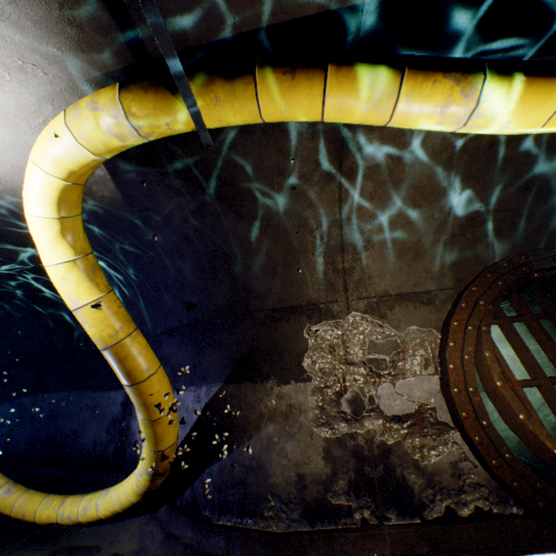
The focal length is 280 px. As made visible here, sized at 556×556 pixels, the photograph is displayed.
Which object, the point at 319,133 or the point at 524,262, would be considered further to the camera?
the point at 524,262

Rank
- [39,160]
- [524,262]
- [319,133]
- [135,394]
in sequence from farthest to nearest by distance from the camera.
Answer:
[524,262], [135,394], [319,133], [39,160]

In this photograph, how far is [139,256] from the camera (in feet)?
14.0

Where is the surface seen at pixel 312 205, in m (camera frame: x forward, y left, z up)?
(3.34, -0.41, 0.87)

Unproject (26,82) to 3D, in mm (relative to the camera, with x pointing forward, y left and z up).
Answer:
(2066, 1869, 1456)

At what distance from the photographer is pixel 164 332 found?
4.81 metres

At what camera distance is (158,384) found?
3119mm

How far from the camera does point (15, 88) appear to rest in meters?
2.10

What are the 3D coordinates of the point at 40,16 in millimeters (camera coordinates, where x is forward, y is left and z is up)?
(1703, 1456, 1605)

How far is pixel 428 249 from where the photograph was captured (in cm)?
354

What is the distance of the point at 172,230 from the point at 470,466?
4.57 metres

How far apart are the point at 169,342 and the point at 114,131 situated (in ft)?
11.1

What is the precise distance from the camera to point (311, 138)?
112 inches

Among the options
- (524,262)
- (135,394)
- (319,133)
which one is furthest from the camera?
(524,262)

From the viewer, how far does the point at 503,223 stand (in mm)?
3439

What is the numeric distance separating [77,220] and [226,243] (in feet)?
5.18

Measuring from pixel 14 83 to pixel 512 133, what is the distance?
12.1 feet

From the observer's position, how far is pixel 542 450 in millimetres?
2510

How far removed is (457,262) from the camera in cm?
356

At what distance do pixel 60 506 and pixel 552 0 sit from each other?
27.9ft

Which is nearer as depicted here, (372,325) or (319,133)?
(319,133)

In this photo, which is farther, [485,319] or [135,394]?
[485,319]

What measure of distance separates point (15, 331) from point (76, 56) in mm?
8190
